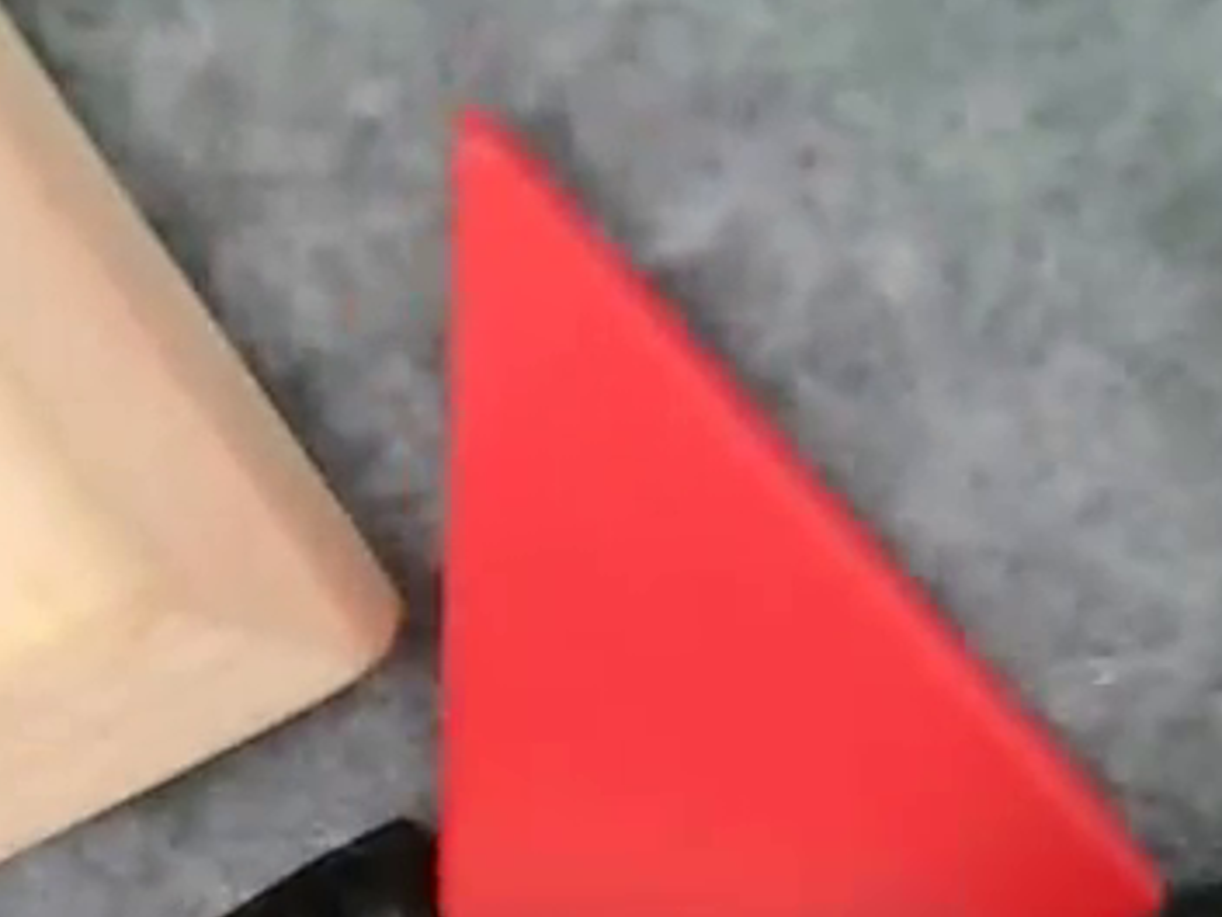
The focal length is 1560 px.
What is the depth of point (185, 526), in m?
0.099
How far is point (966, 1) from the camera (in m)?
0.087
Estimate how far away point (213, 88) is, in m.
0.092
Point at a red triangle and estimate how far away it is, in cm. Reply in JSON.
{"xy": [765, 842], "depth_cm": 10.7}
